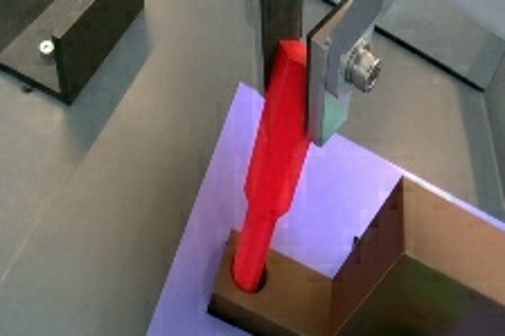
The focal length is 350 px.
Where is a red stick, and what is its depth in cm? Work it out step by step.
Position in the image: (280, 147)
Endpoints: (250, 160), (299, 172)
Size in the image = sqrt((299 - 250)**2 + (172 - 160)**2) = 50 px
True size ~ 2.2 cm
Distance = focal length * true size / size in the image = 350 * 2.2 / 50 = 15.4 cm
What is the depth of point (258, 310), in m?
0.173
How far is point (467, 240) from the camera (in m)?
0.137
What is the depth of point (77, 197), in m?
0.238
